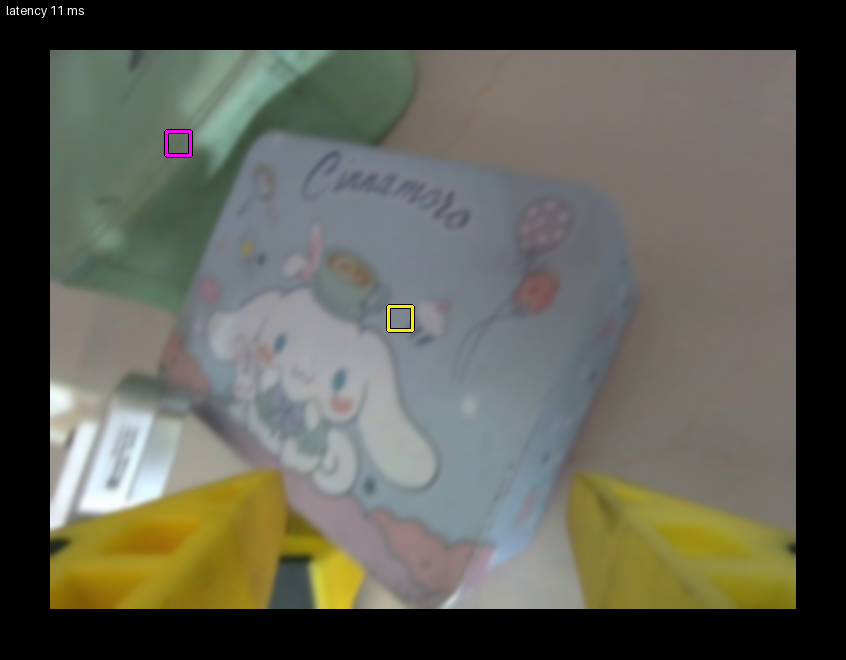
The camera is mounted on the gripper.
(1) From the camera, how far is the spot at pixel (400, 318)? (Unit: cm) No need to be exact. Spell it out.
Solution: Fifteen centimetres
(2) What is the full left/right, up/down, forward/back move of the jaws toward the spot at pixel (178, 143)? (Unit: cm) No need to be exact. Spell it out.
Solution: Left thirteen centimetres, up five centimetres and forward eighteen centimetres
